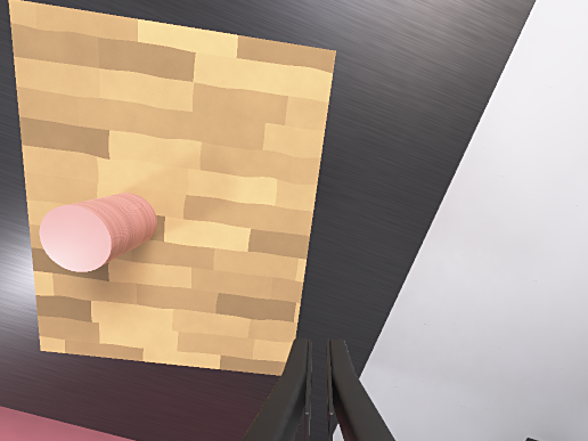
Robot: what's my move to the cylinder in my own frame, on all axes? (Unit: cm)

Should be 15.7 cm left, 1.9 cm up and 10.2 cm forward.

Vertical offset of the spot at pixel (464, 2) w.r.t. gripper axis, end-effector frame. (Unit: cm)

19.1 cm up in the wrist view.

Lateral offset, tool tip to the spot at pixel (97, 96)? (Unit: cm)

Something like 18.7 cm left.

